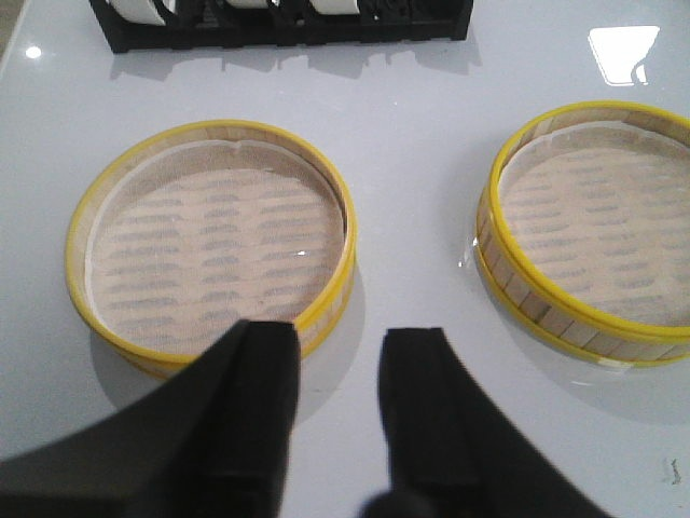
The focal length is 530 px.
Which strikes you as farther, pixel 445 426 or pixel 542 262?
pixel 542 262

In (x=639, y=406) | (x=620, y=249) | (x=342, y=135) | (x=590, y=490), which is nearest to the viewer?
(x=590, y=490)

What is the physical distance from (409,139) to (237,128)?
17.1 cm

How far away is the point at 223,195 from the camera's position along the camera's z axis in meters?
0.471

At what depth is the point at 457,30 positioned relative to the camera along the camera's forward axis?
0.593 metres

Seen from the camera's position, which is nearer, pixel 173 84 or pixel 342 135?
pixel 342 135

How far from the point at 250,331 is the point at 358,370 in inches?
12.33

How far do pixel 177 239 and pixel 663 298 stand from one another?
1.273 ft

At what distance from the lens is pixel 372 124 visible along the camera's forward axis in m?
0.542

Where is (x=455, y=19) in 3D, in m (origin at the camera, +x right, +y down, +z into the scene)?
(0.121, -0.236, 0.586)

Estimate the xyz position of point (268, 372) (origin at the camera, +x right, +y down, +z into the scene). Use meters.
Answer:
(-0.014, 0.025, 0.095)

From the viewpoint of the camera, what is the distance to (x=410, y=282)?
449 millimetres

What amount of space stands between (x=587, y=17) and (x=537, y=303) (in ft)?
1.323

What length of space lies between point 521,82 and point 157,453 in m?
0.573

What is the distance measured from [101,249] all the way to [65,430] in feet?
0.456

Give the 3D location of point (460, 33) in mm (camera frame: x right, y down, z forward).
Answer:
(129, -225, 596)

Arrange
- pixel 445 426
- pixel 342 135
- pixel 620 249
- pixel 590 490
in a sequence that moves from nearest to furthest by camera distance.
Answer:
pixel 445 426 < pixel 590 490 < pixel 620 249 < pixel 342 135

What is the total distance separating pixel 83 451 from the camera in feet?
0.224

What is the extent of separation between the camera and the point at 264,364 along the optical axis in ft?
0.322

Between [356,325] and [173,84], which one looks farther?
[173,84]

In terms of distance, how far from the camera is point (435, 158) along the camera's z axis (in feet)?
1.697

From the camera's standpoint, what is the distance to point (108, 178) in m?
0.437

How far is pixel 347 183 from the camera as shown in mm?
507
